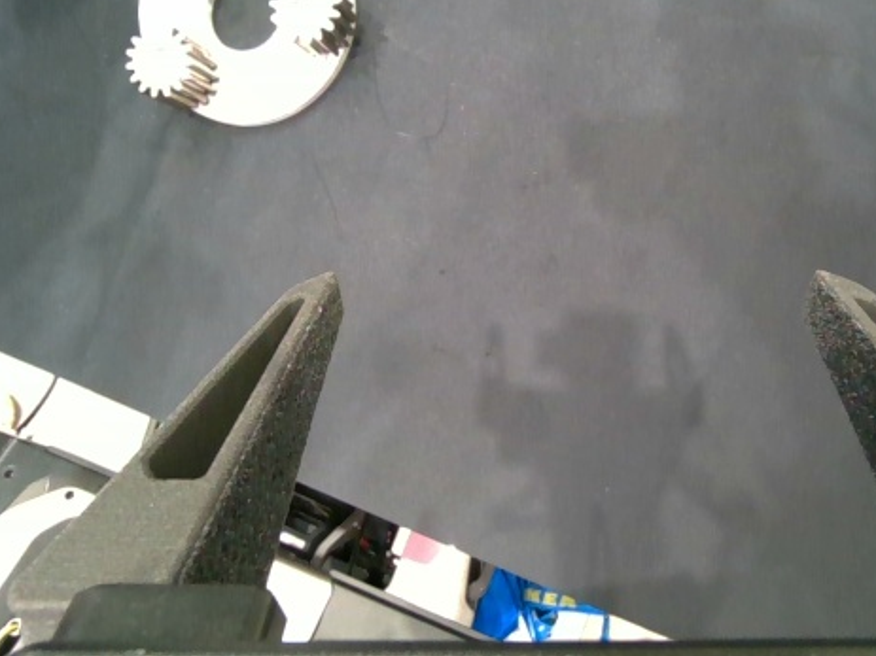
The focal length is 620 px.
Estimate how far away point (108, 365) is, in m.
0.40
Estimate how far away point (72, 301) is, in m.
0.41
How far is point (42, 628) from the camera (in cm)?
6.5
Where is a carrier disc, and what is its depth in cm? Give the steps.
Position in the image: (262, 93)
Endpoints: (127, 52), (349, 52)
Span in the image = 349 - 127 = 222 px
Actual span: about 13.7 cm
Depth = focal length * actual span / span in the image = 620 * 13.7 / 222 = 38.3 cm
